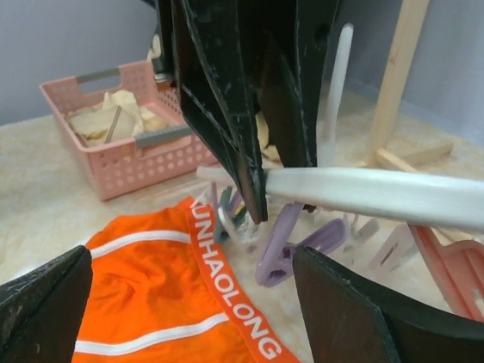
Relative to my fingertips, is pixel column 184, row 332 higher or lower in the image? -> lower
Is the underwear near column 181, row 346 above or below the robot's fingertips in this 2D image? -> below
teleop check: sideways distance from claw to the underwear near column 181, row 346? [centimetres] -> left 1.6 cm
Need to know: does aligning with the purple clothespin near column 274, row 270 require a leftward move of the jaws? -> no
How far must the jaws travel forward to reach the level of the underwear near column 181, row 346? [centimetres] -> 2.6 cm
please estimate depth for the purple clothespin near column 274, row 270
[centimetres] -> 18.5 cm
